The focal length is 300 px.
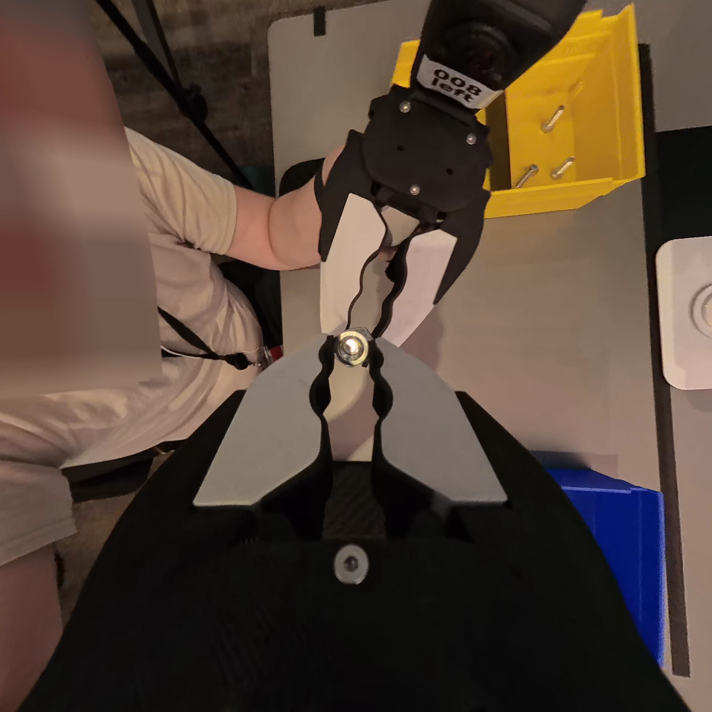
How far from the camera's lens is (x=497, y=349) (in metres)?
0.48

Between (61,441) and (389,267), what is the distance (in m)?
0.36

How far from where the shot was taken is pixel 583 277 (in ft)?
1.53

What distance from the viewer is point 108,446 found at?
1.241ft

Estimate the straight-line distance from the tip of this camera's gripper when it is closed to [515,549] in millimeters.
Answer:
104

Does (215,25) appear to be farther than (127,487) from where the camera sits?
Yes

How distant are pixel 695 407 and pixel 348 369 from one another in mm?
530

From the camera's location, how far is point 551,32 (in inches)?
3.63

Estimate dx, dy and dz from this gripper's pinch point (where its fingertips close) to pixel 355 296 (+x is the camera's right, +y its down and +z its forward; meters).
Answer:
(0.001, -0.028, 0.027)

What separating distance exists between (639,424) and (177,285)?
716 millimetres

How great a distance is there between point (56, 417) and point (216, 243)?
0.27 meters

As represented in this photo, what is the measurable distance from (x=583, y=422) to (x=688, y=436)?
0.15 metres

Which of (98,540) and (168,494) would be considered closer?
(168,494)

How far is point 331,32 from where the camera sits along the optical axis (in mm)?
504

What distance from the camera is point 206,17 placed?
4.240 feet

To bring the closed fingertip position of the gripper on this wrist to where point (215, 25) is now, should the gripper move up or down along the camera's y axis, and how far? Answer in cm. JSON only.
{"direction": "up", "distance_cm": 142.2}

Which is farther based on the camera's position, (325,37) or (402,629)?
(325,37)

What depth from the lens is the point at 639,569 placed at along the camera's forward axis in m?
0.38

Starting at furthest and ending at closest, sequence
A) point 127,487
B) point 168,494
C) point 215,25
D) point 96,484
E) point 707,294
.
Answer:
point 215,25, point 127,487, point 96,484, point 707,294, point 168,494

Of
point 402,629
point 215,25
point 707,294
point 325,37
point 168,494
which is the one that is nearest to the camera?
point 402,629

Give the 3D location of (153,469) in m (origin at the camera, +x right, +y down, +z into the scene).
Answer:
(-0.759, 0.425, 1.121)

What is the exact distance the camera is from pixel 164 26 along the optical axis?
1309 millimetres

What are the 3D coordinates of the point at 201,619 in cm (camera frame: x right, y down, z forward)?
(-2.3, 3.9, 4.4)

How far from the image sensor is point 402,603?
4.6 centimetres

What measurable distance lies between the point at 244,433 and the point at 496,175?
52.0cm

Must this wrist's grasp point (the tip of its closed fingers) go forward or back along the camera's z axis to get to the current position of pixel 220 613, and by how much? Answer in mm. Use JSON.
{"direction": "back", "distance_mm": 101}

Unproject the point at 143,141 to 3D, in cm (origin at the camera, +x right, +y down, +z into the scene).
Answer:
(-24.6, -24.9, 34.6)
